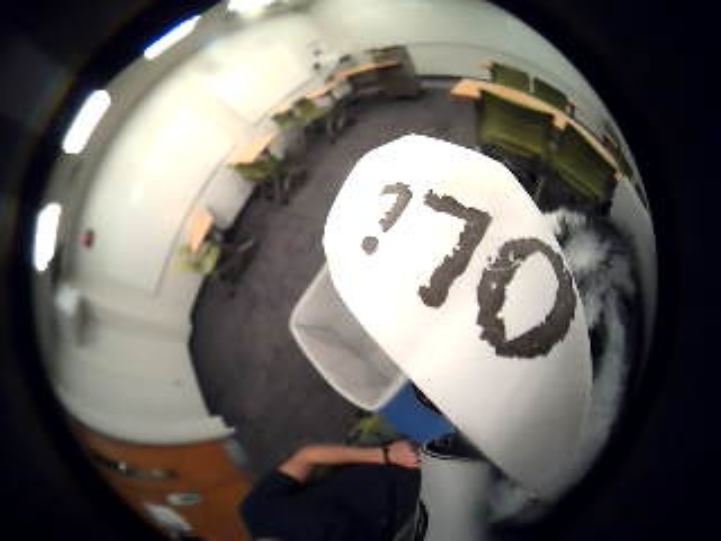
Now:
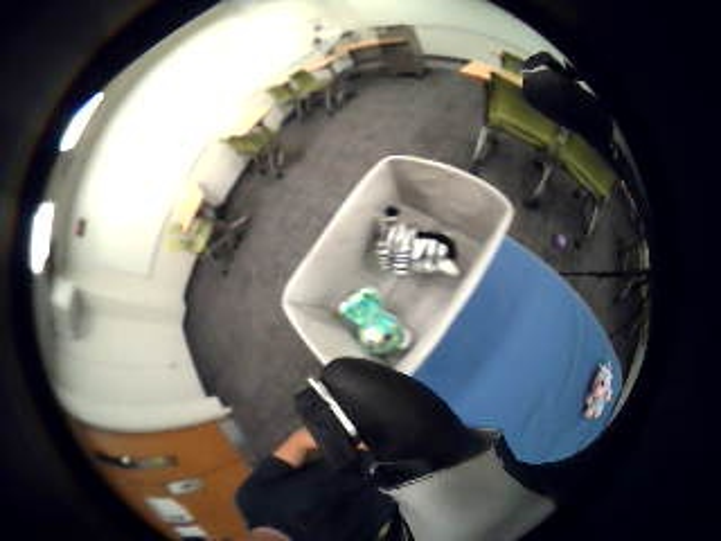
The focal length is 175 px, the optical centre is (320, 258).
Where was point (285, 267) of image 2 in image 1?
[291, 290]
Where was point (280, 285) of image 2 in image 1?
[286, 307]
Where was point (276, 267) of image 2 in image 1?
[282, 289]
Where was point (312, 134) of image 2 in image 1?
[315, 161]
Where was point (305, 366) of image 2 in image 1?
[311, 387]
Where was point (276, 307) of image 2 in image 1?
[282, 329]
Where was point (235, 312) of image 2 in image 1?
[241, 332]
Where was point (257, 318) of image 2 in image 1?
[263, 339]
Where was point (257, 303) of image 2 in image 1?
[264, 324]
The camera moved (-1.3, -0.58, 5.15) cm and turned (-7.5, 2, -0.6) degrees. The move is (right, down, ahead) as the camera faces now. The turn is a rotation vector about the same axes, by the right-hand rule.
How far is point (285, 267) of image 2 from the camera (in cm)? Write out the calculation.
Match in image 1: (291, 290)
Lens distortion: small
Without the rotation = (291, 290) rotated by (7.5, -2, 0.6) degrees = (285, 267)
Shift in x = 285 − 285 = 0 px, too small to triangulate
Estimated depth ≈ 156.2 cm
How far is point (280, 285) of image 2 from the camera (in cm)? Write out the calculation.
Match in image 1: (286, 307)
Lens distortion: small
Without the rotation = (286, 307) rotated by (7.5, -2, 0.6) degrees = (280, 283)
Shift in y = 283 − 285 = -2 px, too small to triangulate
Estimated depth ≈ 153.6 cm
